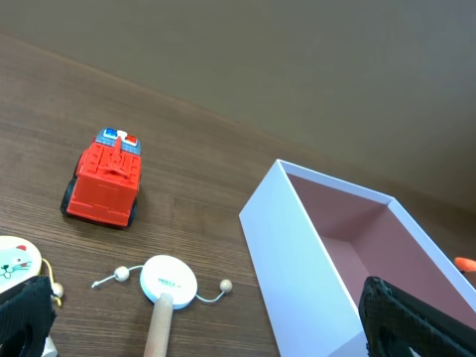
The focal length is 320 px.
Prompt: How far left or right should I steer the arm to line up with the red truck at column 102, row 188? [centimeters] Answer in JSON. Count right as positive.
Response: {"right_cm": -8.1}

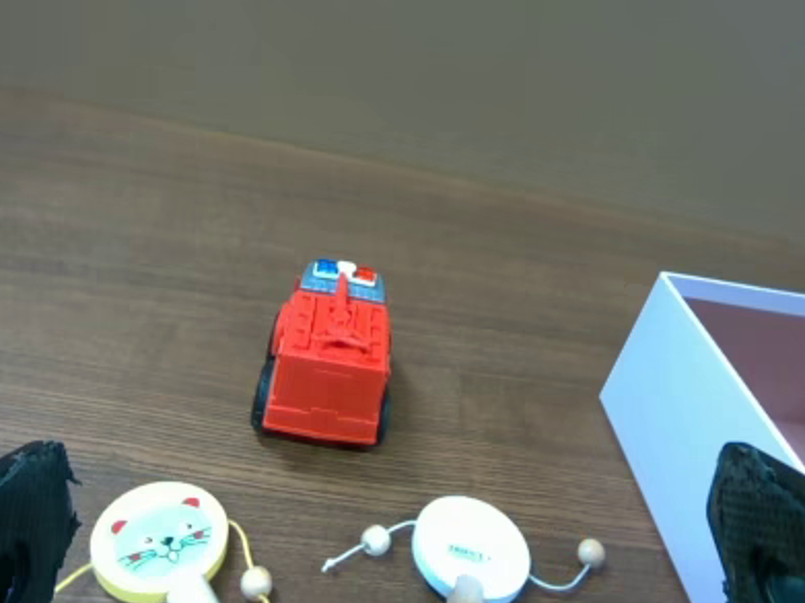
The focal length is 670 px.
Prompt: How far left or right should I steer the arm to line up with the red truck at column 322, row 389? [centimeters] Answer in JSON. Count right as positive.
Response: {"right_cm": -3.0}

